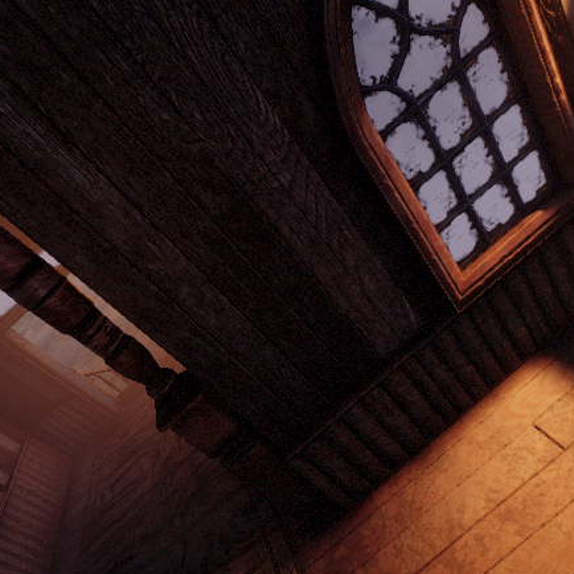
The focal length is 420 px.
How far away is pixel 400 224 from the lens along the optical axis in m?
2.50

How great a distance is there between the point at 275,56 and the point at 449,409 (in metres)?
2.64

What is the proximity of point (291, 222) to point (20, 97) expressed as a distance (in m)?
1.37

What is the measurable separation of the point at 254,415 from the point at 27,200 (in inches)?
69.9

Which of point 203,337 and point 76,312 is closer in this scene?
point 76,312

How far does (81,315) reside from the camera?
223 centimetres

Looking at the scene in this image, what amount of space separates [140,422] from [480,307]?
518 centimetres

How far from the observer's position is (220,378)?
2550 mm

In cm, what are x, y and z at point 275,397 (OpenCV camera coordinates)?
(-8, 72, 272)

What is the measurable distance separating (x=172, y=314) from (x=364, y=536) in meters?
2.18

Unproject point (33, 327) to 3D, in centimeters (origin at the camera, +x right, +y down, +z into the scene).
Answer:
(-1458, 235, 2371)

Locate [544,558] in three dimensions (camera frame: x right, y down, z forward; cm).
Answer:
(143, 152, 238)

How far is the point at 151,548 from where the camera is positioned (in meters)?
4.22

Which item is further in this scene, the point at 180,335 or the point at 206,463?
the point at 206,463

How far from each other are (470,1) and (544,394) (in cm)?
250

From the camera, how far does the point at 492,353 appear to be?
10.3 ft

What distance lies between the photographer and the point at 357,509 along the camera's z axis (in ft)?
10.6

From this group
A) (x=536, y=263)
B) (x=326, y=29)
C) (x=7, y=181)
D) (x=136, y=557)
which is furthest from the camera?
(x=136, y=557)

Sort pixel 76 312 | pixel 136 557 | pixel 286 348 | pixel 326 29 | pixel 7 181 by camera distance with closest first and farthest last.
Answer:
pixel 7 181
pixel 326 29
pixel 76 312
pixel 286 348
pixel 136 557

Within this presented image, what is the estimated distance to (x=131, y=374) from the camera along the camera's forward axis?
2.43 m

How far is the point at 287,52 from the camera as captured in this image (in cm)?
205

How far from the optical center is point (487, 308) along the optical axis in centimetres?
296
